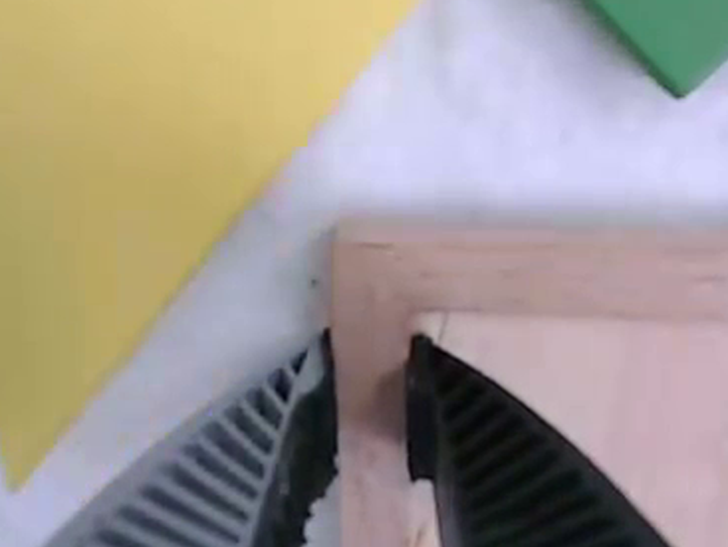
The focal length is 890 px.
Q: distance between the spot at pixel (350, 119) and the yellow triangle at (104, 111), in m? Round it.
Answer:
It comes to 0.03 m.
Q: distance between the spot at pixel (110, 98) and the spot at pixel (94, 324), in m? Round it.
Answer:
It comes to 0.03 m.
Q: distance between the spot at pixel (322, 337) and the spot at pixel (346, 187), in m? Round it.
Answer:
It comes to 0.02 m.
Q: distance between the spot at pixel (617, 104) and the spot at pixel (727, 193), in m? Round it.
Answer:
It comes to 0.02 m.
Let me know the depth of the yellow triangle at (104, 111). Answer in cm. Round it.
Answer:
About 10 cm.
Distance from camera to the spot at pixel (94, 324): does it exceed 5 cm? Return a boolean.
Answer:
True
